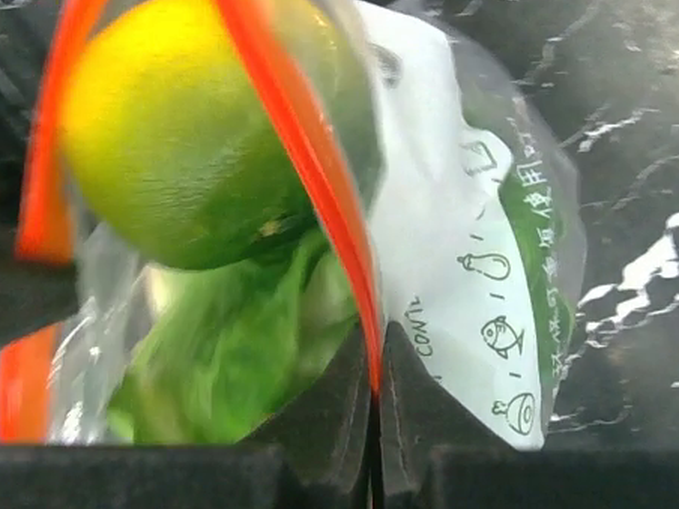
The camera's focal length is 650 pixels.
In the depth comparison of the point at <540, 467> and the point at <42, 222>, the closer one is the point at <540, 467>.
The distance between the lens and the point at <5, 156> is 387 millimetres.
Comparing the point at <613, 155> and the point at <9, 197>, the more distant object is the point at <9, 197>.
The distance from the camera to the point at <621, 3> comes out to 259 millimetres.
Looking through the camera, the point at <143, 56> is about 134 millimetres away.
